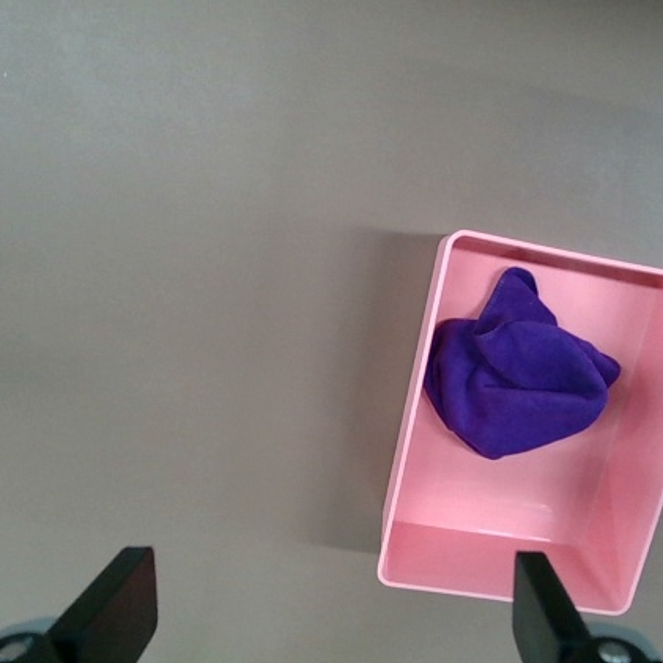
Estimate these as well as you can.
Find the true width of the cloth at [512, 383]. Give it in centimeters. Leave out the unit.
15.0
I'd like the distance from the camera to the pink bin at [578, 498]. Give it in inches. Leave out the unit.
25.4
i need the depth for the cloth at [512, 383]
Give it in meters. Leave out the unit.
0.574
